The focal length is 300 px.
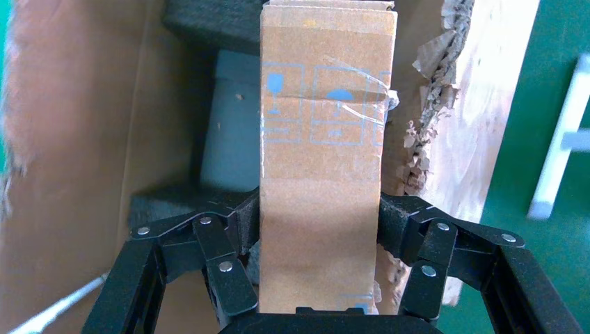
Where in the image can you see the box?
(323,154)

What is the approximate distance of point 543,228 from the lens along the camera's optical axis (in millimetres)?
432

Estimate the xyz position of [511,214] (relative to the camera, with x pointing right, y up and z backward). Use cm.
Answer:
(30.7, -6.3, -43.0)

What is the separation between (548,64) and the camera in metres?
0.388

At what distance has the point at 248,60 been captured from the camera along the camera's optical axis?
0.406 metres

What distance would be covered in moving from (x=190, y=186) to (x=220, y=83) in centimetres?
14.9

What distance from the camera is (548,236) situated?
43.4 cm

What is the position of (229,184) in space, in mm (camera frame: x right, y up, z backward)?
(-97, -21, -439)

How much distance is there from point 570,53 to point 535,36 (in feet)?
0.168

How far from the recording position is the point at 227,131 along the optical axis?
1.399 ft

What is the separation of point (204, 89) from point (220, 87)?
0.021 m

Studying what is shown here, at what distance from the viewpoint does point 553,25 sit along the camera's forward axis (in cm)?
37.9

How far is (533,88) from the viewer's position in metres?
0.395

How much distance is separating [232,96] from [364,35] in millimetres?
323

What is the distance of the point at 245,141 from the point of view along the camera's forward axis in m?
0.427
